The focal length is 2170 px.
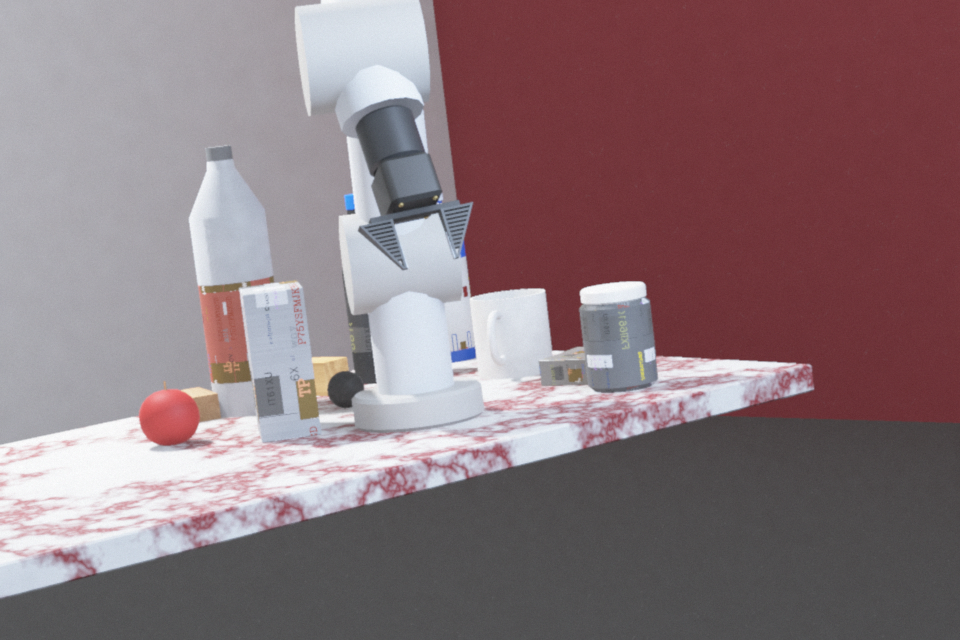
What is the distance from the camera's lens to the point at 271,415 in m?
2.29

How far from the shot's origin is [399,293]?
2.26 meters

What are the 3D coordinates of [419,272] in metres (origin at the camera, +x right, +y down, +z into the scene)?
(-0.063, -0.049, 2.253)

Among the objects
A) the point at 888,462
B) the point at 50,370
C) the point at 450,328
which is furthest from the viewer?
the point at 50,370

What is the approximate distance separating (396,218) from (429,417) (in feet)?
0.98

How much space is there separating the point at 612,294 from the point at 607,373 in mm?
86

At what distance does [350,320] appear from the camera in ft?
8.69

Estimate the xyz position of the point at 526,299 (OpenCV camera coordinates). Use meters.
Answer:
(0.055, -0.024, 2.544)

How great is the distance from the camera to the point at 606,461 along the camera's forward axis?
235.48 inches

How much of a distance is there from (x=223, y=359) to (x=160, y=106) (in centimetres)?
383.2

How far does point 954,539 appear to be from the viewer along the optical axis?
4618mm

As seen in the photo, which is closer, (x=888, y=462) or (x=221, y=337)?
(x=221, y=337)

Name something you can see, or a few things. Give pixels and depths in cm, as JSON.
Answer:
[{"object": "box", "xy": [280, 361], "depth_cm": 228.8}, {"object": "ball", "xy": [344, 388], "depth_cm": 244.7}]

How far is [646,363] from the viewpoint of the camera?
2.35 meters

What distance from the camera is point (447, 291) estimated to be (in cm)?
227.4

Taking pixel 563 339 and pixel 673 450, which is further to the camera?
pixel 563 339

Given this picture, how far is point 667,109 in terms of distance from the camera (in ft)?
21.12

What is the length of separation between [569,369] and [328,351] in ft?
14.06
